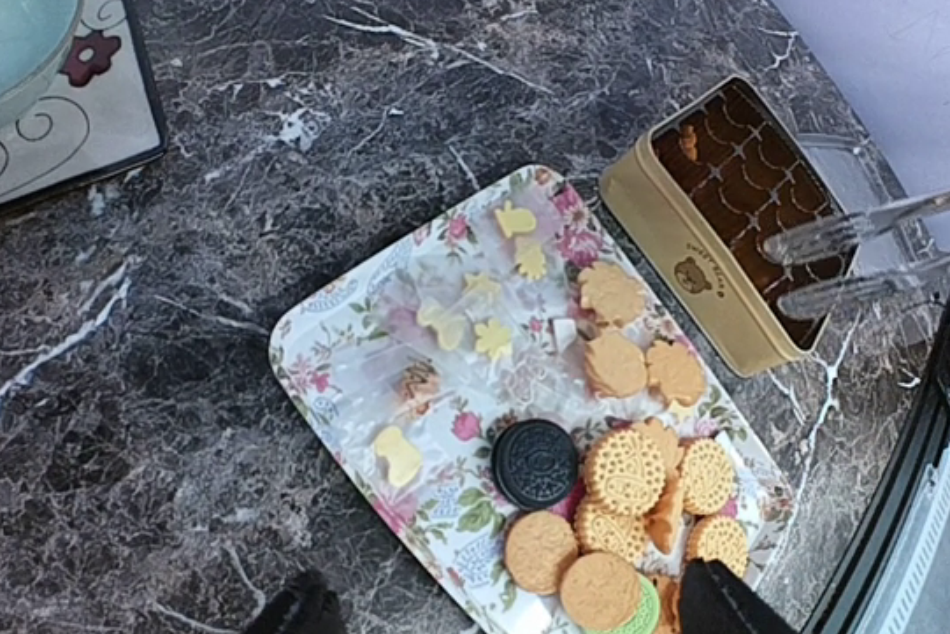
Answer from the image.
Input: Comparing the gold tin at pixel (x=652, y=206) with the cookie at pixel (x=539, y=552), which one lies farther from the fingertips of the gripper?
A: the gold tin
B: the cookie
Output: A
Input: Toward the flowered tray at pixel (x=341, y=350): must the cookie shift left or right in the frame?
A: left
B: right
Output: A
Input: To place the gold tin at pixel (x=652, y=206) at the flowered tray at pixel (x=341, y=350), would a person move it down or up in the picture?
A: up
B: down
Output: B
